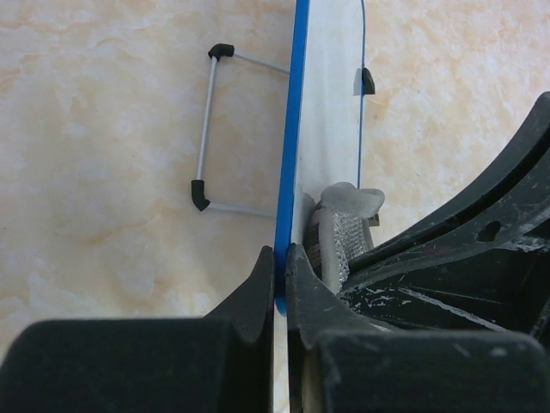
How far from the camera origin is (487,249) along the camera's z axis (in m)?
0.121

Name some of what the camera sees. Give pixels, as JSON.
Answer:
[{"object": "whiteboard", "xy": [330, 112]}]

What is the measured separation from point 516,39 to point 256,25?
46.3cm

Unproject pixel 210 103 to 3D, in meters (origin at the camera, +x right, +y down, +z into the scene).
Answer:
(-0.057, -0.092, 0.334)

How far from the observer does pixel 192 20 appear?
0.344 metres

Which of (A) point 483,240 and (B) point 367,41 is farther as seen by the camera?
(B) point 367,41

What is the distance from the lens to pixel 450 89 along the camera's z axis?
1.580 feet

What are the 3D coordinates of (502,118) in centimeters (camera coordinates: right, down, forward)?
(32.3, -12.5, 51.6)

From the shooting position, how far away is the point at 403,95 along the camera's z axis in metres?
0.441

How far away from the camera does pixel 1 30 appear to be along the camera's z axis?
0.907ft

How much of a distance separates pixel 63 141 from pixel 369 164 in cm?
28.4

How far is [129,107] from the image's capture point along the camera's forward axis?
0.304 m

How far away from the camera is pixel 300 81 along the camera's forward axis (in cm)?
15.8

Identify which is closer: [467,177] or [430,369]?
[430,369]

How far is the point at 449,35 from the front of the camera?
504 millimetres

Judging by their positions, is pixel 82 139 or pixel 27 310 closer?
pixel 27 310

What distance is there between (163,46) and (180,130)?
7.9 centimetres

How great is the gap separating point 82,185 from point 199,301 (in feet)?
0.410
